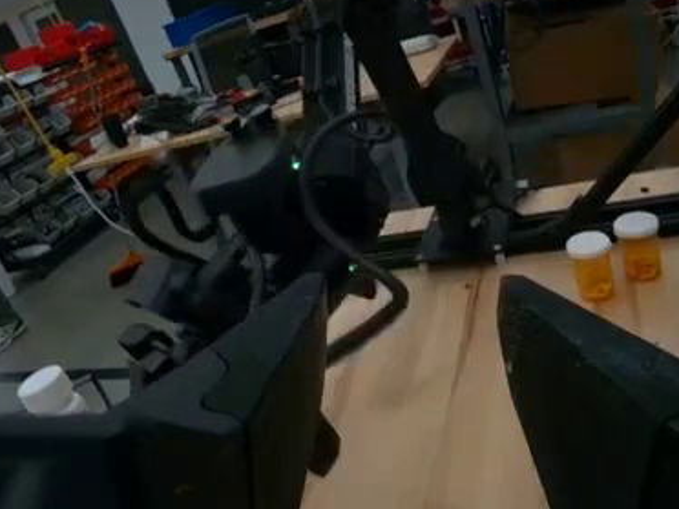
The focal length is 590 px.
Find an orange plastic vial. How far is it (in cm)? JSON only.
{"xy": [588, 245], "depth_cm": 65.3}
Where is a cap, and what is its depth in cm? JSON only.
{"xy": [44, 391], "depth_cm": 41.9}
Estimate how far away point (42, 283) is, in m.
3.749
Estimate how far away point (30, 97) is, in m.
3.924
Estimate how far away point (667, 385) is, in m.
0.066
